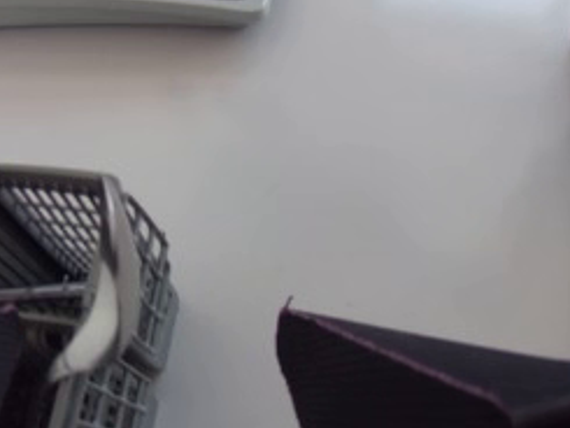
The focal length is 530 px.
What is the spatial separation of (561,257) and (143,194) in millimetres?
269

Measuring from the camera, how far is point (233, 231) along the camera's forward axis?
314mm

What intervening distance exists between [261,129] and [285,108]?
0.024m

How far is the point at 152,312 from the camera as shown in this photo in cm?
25.0

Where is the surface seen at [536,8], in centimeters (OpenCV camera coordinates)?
(22.6, -16.6, 39.4)

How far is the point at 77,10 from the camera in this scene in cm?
40.1

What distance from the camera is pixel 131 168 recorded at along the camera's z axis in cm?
34.0

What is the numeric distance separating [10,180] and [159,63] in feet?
0.686

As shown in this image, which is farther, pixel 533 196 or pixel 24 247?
pixel 533 196

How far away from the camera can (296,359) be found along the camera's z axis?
0.111 meters

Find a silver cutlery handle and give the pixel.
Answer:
(94, 308)

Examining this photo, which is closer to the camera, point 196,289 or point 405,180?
point 196,289

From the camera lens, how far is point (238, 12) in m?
0.367

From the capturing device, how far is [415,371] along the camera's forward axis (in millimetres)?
72

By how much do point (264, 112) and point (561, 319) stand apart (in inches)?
9.25

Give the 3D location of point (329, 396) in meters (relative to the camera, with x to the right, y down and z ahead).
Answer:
(0.010, 0.034, 0.097)

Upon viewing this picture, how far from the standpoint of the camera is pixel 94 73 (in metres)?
0.390

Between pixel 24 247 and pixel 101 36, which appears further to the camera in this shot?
pixel 101 36
